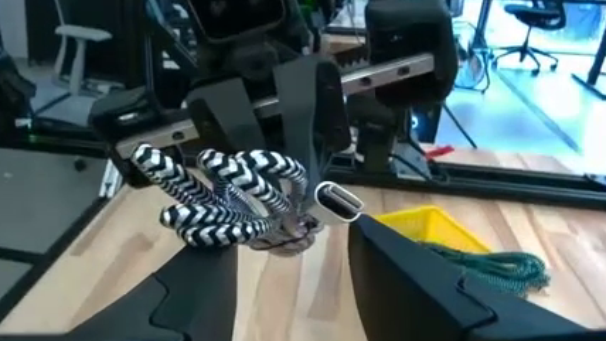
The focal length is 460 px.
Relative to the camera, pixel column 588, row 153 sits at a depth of 2.96 meters.
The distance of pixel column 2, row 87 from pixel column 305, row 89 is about 0.67 meters.
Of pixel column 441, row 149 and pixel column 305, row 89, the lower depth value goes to pixel column 305, row 89.
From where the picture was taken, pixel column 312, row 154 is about 0.19 meters away.
